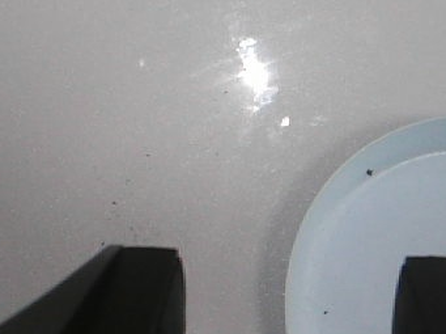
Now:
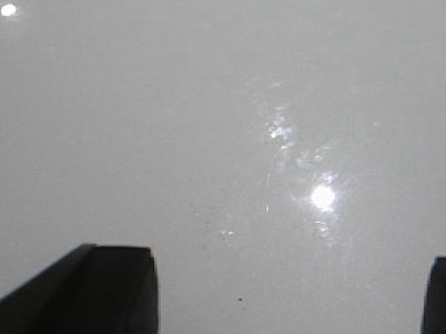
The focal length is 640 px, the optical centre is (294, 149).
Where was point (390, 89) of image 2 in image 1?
[425, 52]
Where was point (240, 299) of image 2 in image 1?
out of view
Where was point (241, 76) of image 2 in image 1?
out of view
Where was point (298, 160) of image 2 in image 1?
[273, 132]
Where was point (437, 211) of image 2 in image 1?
out of view
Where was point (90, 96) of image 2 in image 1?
out of view
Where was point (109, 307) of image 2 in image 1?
on the gripper
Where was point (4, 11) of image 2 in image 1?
out of view
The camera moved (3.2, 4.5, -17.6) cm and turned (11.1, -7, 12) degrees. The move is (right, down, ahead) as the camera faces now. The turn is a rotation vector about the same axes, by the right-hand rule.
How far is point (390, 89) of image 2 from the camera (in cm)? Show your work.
In image 1: (425, 52)
Lens distortion: small
Without the rotation = (425, 52) rotated by (-11.1, 7, -12) degrees = (495, 141)
Shift in x = 495 − 390 = 105 px
Pixels from centre = 495 − 294 = 201 px
Depth = (focal length × move right − pixels from centre × move ahead) / shift = (640 × 3.2 − 201 × (-17.6)) / 105 = (2048 − (-3537.6)) / 105 = 5585.6 / 105 = 53.2 cm
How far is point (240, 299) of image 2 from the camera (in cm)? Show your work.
In image 1: out of view, so can't triangulate
Depth ≈ 45.5 cm
